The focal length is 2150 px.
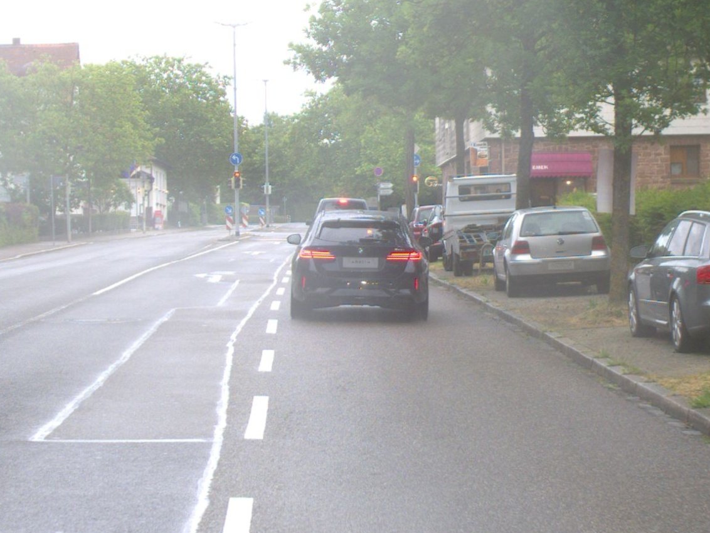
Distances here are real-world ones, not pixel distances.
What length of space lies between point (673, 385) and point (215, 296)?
1149 cm

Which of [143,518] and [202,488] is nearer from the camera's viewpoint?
[143,518]

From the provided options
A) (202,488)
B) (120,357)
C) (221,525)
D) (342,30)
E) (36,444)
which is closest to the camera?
(221,525)

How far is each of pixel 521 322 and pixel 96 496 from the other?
57.5 ft

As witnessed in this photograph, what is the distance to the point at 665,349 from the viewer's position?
22129 mm

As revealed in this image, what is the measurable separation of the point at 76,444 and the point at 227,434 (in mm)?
1019

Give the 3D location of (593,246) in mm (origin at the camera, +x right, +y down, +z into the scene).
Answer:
(3818, -319, 34524)

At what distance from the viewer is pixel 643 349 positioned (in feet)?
72.7

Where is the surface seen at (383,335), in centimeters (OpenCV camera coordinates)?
(34, 81, 2538)

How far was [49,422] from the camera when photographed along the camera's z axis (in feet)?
50.2

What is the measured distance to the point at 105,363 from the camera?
67.4 ft

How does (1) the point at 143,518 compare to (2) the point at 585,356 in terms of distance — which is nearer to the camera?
(1) the point at 143,518

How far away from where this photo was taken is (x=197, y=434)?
571 inches

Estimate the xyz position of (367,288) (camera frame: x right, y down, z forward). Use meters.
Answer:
(0.17, 0.29, 28.62)

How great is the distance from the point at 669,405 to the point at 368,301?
1157 centimetres

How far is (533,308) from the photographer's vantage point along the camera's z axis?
30.3m

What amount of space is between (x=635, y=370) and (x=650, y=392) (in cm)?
128

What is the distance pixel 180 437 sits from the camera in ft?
47.9

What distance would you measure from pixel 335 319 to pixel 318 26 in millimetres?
25789

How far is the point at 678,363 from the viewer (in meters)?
20.4

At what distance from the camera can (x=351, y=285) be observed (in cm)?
2838

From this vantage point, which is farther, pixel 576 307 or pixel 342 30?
pixel 342 30

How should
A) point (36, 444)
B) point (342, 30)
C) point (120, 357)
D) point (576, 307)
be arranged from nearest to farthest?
point (36, 444) < point (120, 357) < point (576, 307) < point (342, 30)
